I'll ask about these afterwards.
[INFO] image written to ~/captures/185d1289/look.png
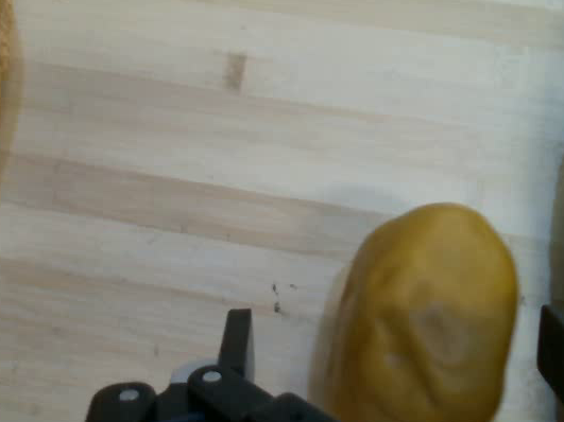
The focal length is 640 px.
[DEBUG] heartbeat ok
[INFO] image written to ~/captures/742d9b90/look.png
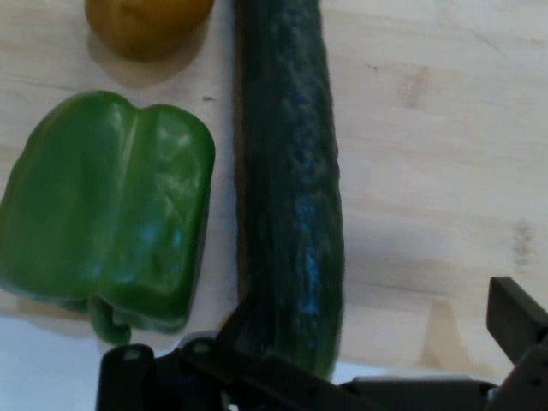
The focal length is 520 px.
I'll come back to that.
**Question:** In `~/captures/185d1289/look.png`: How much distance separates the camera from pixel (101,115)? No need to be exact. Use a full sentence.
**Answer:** In camera coordinates, pixel (101,115) has a depth of 289 mm.

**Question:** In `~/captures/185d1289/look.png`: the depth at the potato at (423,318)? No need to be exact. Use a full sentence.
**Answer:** The camera depth at the potato at (423,318) is 193 mm.

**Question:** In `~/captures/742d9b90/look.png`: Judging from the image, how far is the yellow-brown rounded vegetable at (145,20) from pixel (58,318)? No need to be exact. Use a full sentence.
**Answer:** The distance separating the yellow-brown rounded vegetable at (145,20) and pixel (58,318) is roughly 132 mm.

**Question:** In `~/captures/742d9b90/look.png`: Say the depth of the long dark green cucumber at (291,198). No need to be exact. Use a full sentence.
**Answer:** The long dark green cucumber at (291,198) appears at a camera distance of 181 mm.

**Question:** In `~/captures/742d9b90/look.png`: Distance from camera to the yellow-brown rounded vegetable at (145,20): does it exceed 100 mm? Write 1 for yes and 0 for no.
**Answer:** 1

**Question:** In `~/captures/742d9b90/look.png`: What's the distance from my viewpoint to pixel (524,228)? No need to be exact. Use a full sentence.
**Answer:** Pixel (524,228) appears at a camera distance of 241 mm.

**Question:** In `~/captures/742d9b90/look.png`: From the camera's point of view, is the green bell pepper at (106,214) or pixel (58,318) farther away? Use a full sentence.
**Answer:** For pixel (58,318) versus the green bell pepper at (106,214), the deeper object is pixel (58,318).

